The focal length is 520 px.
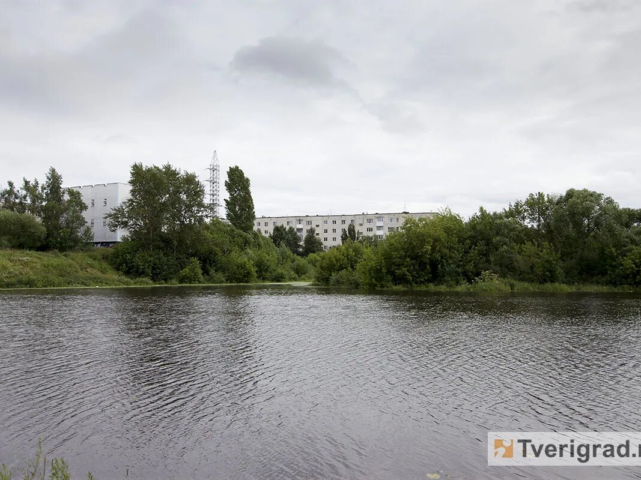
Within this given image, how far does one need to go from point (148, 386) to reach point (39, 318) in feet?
55.4

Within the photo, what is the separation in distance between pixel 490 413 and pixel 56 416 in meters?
8.65

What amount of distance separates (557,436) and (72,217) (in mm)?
79627

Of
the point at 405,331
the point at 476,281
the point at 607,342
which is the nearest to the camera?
the point at 607,342

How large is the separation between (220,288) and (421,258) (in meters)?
24.0

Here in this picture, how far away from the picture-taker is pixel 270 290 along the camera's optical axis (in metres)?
57.2

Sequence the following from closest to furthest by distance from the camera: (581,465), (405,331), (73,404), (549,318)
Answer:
(581,465), (73,404), (405,331), (549,318)

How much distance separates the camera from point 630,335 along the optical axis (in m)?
20.6

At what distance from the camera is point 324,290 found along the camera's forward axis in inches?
2339

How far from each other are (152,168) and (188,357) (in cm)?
6320

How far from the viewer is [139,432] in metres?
9.44

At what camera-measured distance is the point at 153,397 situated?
11.7 meters

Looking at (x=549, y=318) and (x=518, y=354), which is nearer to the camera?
(x=518, y=354)

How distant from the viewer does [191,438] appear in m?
9.15

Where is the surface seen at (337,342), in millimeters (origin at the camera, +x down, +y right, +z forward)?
(3831, 630, 19545)

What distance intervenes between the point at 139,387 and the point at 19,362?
16.7 feet

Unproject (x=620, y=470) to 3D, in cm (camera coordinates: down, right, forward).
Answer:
(349, 453, 790)

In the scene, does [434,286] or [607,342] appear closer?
[607,342]

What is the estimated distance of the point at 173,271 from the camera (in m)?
73.7

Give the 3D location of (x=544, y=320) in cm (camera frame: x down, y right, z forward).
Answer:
(400, 1108, 2582)

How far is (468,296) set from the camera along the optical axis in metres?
45.3

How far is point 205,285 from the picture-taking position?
71.3 metres
